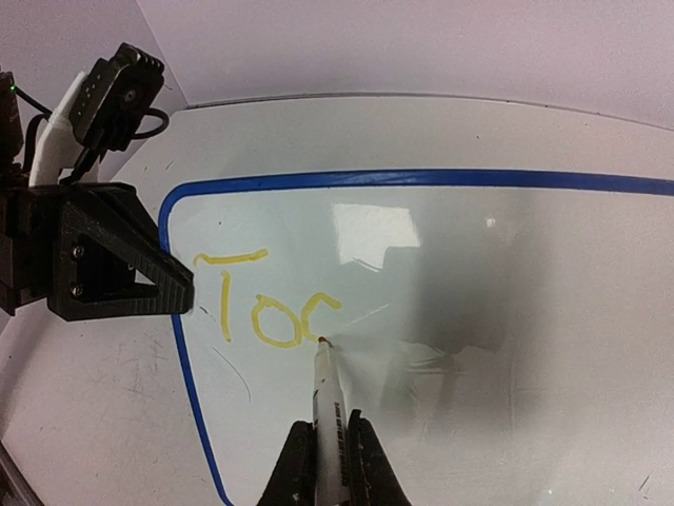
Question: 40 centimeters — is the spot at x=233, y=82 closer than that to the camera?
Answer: no

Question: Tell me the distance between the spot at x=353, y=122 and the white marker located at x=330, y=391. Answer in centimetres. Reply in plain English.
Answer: About 47.1 centimeters, straight-line.

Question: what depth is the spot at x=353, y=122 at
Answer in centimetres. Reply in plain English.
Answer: Estimated at 51.1 centimeters.

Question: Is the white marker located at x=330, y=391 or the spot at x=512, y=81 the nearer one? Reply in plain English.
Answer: The white marker located at x=330, y=391 sits closer.

